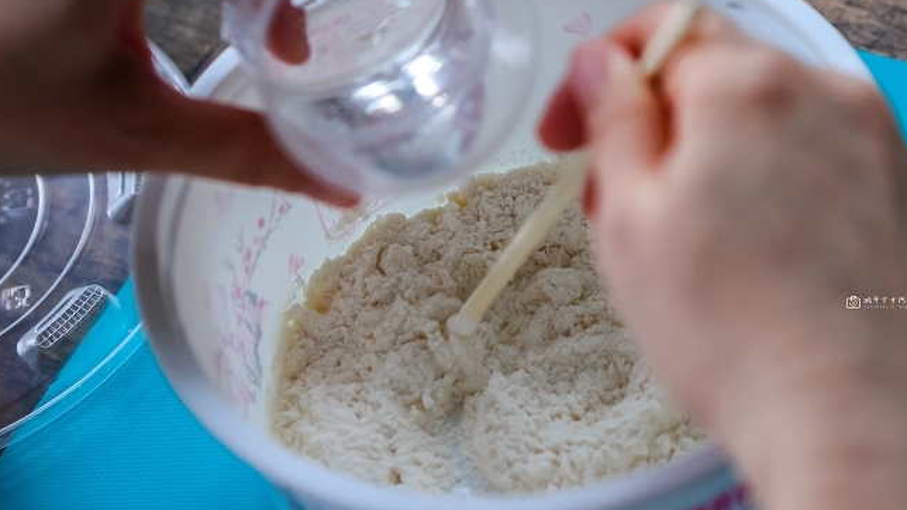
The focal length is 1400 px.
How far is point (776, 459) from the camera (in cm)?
34.9
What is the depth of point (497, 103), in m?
0.466
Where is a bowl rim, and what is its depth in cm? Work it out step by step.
Location: (430, 502)
Endpoints: (244, 457), (807, 6)
Size in the image = √((807 − 244)² + (457 − 6)²) = 721 px
Physical size ≈ 21.5 cm
Distance = focal length × physical size ÷ size in the image = 1400 × 21.5 ÷ 721 = 41.7 cm
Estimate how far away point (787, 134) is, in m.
0.358
